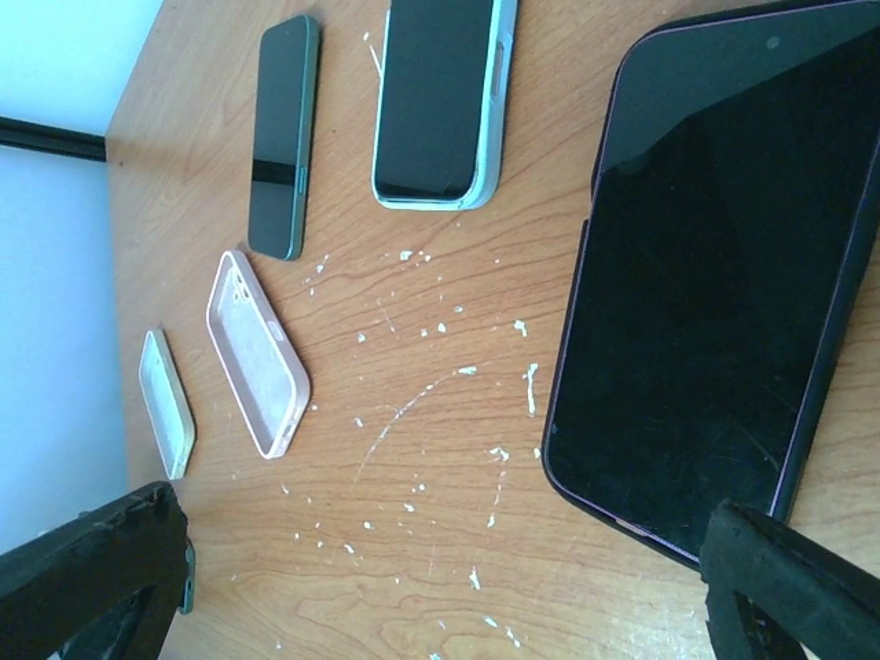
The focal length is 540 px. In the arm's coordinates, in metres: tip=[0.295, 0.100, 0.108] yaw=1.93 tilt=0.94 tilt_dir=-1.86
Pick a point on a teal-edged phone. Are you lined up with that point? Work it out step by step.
Teal-edged phone: at (289, 47)
Where the gripper would land if lowered straight down: (675, 444)
Error right in the image ≈ -0.231 m
Error up in the image ≈ 0.213 m
Image right, in the arm's axes = (cos(yaw), sin(yaw)) = (cos(1.93), sin(1.93)) = (-0.352, 0.936)
Image up, in the arm's axes = (-sin(yaw), cos(yaw)) = (-0.936, -0.352)
Move = error right × image right + error up × image up = -0.231 × (-0.352, 0.936) + 0.213 × (-0.936, -0.352) = (-0.118, -0.291) m
Goal = tip + move = (0.295, 0.100) + (-0.118, -0.291) = (0.177, -0.191) m
Length of the move = √((-0.118)² + (-0.291)²) = 0.314 m
Lined up (within 0.02 m)? 0.314 ≥ 0.02, so no
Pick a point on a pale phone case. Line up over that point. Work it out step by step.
Pale phone case: at (264, 370)
Where the gripper would land if lowered straight down: (675, 444)
Error right in the image ≈ -0.289 m
Error up in the image ≈ 0.011 m
Image right, in the arm's axes = (cos(yaw), sin(yaw)) = (cos(1.93), sin(1.93)) = (-0.352, 0.936)
Image up, in the arm's axes = (-sin(yaw), cos(yaw)) = (-0.936, -0.352)
Move = error right × image right + error up × image up = -0.289 × (-0.352, 0.936) + 0.011 × (-0.936, -0.352) = (0.091, -0.274) m
Goal = tip + move = (0.295, 0.100) + (0.091, -0.274) = (0.386, -0.174) m
Length of the move = √(0.091² + (-0.274)²) = 0.289 m
Lined up to begin with (within 0.02 m)? 0.289 ≥ 0.02, so no
